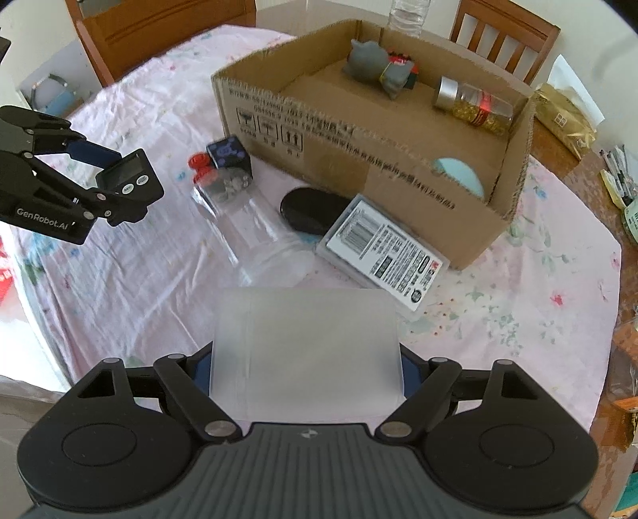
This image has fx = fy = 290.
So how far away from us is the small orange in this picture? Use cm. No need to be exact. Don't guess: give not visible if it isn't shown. not visible
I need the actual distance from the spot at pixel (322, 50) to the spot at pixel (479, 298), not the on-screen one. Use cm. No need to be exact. about 32cm
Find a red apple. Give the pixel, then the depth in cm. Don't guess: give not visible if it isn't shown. not visible
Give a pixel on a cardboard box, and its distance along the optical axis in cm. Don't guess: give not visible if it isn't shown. (399, 176), 18cm
